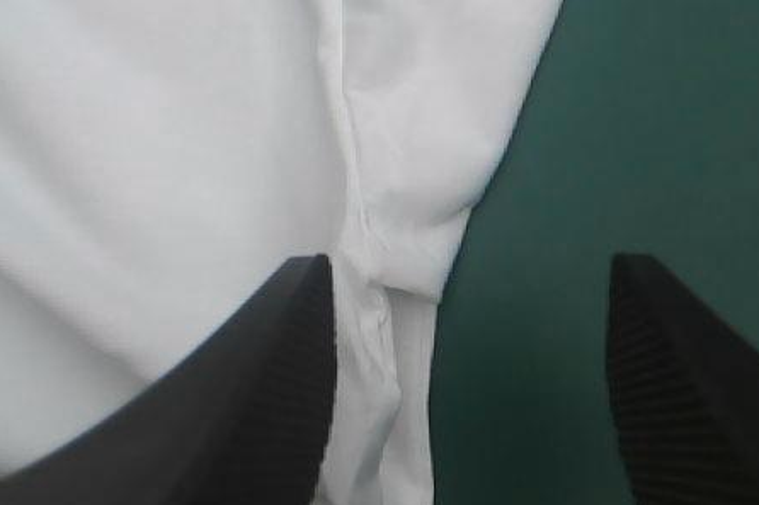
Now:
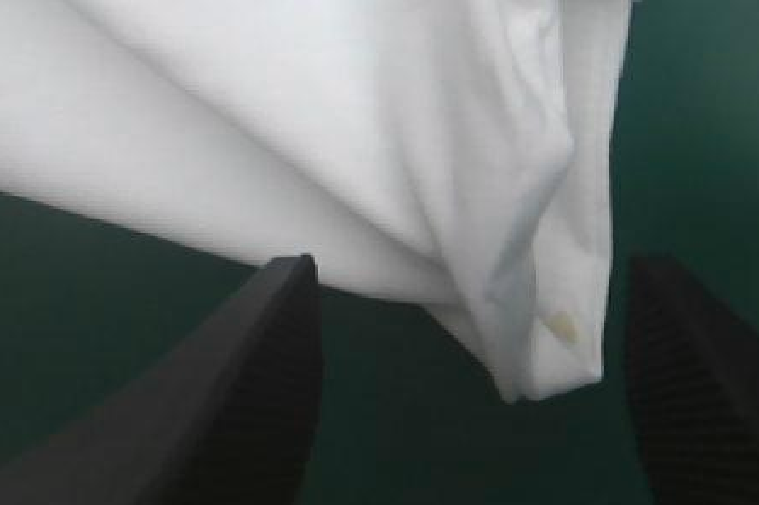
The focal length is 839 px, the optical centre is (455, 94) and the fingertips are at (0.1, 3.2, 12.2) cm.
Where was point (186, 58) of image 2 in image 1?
[147, 356]
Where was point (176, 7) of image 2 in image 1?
[139, 324]
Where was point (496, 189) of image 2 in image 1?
[354, 426]
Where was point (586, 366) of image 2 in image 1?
out of view
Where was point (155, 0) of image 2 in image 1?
[125, 320]
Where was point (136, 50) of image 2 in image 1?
[110, 353]
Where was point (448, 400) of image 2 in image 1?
out of view
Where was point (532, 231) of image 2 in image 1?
[378, 457]
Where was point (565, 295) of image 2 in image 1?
out of view
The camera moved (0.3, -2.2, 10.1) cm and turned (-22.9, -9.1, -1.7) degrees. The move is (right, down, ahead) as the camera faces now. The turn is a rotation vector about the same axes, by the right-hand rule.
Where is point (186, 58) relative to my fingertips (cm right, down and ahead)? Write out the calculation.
Same point in image 1: (147, 356)
Lens distortion: small
Without the rotation = (147, 356) rotated by (22.9, 9.1, 1.7) degrees = (299, 2)
Disparity in x = 299 - 186 = 113 px
Pixels from centre = 299 - 455 = -156 px
Depth = (focal length · move right - pixels from centre · move ahead) / disparity = (839 · 0.3 - (-156) · 10.1) / 113 = (251.7 - (-1575.6)) / 113 = 1827.3 / 113 = 16.2 cm
Right of the camera = (x - centre x) · depth / focal length = (186 - 455) · 16.2 / 839 = -5.2 cm
Down from the camera = (y - centre y) · depth / focal length = (58 - 94) · 16.2 / 839 = -0.7 cm
Offset = (right, down, depth) - fingertips = (-5.2, -0.7, 16.2) - (0.1, 3.2, 12.2) = (-5.3, -3.9, 4.0) cm
Would the fingertips close on that exact spot? no
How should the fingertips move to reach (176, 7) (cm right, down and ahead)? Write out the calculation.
Same point in image 1: (139, 324)
Lens distortion: small
Without the rotation = (139, 324) rotated by (22.9, 9.1, 1.7) degrees = (290, -28)
Disparity in x = 290 - 176 = 114 px
Pixels from centre = 290 - 455 = -165 px
Depth = (focal length · move right - pixels from centre · move ahead) / disparity = (839 · 0.3 - (-165) · 10.1) / 114 = (251.7 - (-1666.5)) / 114 = 1918.2 / 114 = 16.8 cm
Right of the camera = (x - centre x) · depth / focal length = (176 - 455) · 16.8 / 839 = -5.6 cm
Down from the camera = (y - centre y) · depth / focal length = (7 - 94) · 16.8 / 839 = -1.7 cm
Offset = (right, down, depth) - fingertips = (-5.6, -1.7, 16.8) - (0.1, 3.2, 12.2) = (-5.7, -4.9, 4.6) cm
Would the fingertips close on that exact spot? no
